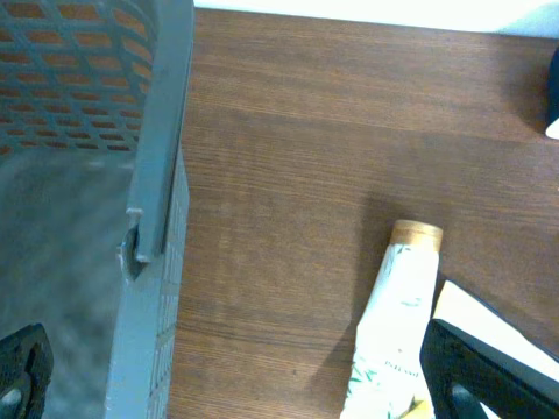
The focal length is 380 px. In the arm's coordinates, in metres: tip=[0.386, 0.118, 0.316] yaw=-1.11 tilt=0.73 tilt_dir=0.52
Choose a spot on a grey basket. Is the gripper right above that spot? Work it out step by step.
Grey basket: at (26, 192)
Spot straight below the gripper: (253, 322)
Error right in the image ≈ -0.250 m
Error up in the image ≈ 0.137 m
Image right, in the arm's axes = (cos(yaw), sin(yaw)) = (cos(-1.11), sin(-1.11)) = (0.445, -0.896)
Image up, in the arm's axes = (-sin(yaw), cos(yaw)) = (0.896, 0.445)
Move = error right × image right + error up × image up = -0.250 × (0.445, -0.896) + 0.137 × (0.896, 0.445) = (0.012, 0.285) m
Goal = tip + move = (0.386, 0.118) + (0.012, 0.285) = (0.398, 0.403) m
Distance to move = √(0.012² + 0.285²) = 0.285 m
Lined up (within 0.02 m)? 0.285 ≥ 0.02, so no
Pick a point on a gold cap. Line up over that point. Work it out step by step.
Gold cap: at (415, 233)
Spot straight below the gripper: (253, 322)
Error right in the image ≈ 0.167 m
Error up in the image ≈ 0.089 m
Image right, in the arm's axes = (cos(yaw), sin(yaw)) = (cos(-1.11), sin(-1.11)) = (0.445, -0.896)
Image up, in the arm's axes = (-sin(yaw), cos(yaw)) = (0.896, 0.445)
Move = error right × image right + error up × image up = 0.167 × (0.445, -0.896) + 0.089 × (0.896, 0.445) = (0.154, -0.110) m
Goal = tip + move = (0.386, 0.118) + (0.154, -0.110) = (0.540, 0.008) m
Distance to move = √(0.154² + (-0.110)²) = 0.189 m
Lined up before moving (within 0.02 m)? 0.189 ≥ 0.02, so no
